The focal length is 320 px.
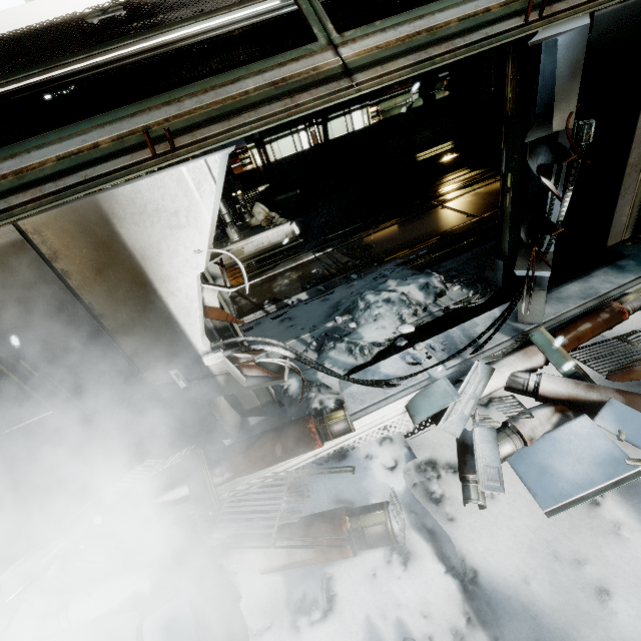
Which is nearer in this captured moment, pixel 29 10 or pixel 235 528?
pixel 235 528

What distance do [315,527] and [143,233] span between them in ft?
8.48

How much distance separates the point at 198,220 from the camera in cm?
204

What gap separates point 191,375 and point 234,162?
29.4 feet

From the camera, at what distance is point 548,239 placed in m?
3.26

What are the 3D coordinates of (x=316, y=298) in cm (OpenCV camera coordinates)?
(-7, -43, 636)

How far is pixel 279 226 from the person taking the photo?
9.34 meters

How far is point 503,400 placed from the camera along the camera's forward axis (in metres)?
3.20

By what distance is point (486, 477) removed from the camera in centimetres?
269

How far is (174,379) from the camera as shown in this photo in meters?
2.92

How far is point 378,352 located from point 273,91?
2.94 meters

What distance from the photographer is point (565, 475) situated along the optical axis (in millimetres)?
2604

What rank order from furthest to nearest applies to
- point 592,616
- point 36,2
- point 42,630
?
point 36,2, point 42,630, point 592,616

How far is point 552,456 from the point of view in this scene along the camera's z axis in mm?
2711

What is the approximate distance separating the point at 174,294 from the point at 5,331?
1.66 meters

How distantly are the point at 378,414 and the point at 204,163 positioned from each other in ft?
9.13

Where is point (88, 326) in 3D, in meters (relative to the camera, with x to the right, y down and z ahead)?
(-2.07, 0.05, 2.87)

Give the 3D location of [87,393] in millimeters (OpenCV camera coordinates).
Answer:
(-2341, 730, 3223)

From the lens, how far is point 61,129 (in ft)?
8.35

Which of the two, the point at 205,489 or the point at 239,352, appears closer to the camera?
the point at 239,352

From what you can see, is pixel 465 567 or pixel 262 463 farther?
pixel 262 463

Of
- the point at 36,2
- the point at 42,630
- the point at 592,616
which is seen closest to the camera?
the point at 592,616

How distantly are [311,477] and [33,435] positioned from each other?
266 cm
